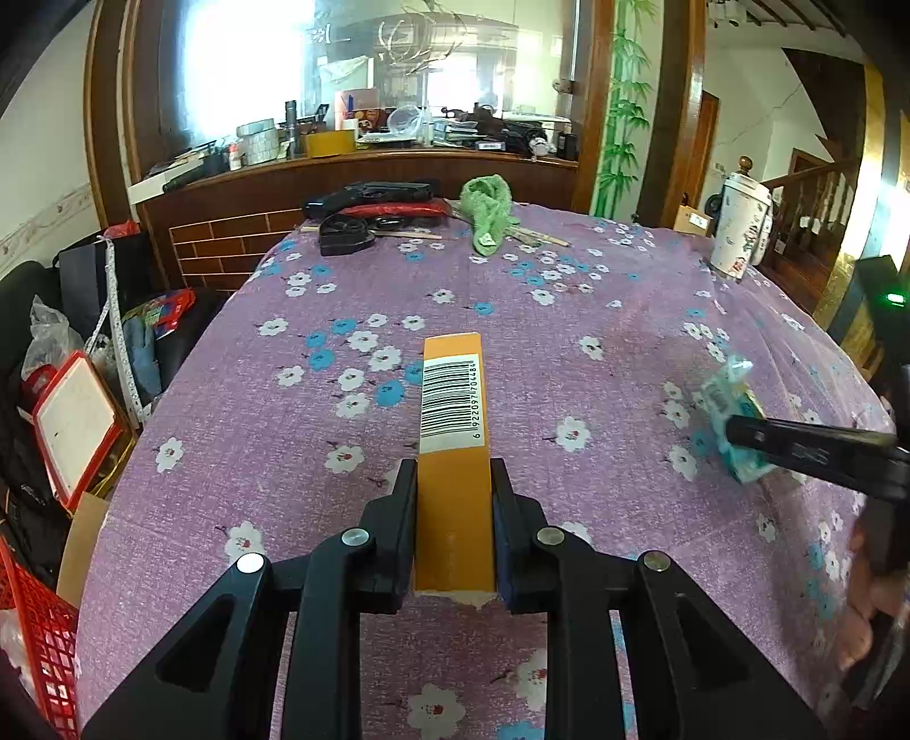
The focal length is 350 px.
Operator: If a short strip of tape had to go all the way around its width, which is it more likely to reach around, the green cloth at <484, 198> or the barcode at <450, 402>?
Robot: the barcode
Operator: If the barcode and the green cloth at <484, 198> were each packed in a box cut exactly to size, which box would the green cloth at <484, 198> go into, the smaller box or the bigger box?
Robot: the bigger box
